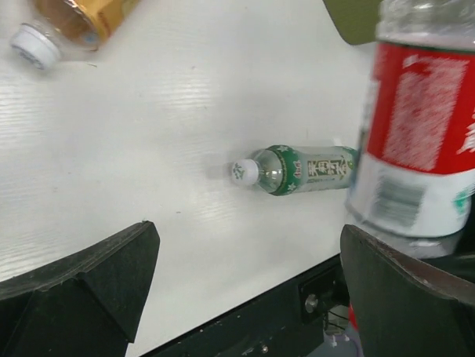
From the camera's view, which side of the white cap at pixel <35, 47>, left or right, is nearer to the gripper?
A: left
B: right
B
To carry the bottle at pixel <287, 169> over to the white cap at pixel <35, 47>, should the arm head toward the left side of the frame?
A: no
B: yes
B
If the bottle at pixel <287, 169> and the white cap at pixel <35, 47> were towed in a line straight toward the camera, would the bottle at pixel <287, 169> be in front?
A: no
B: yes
A
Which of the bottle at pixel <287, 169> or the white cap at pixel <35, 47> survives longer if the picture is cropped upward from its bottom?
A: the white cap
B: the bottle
A
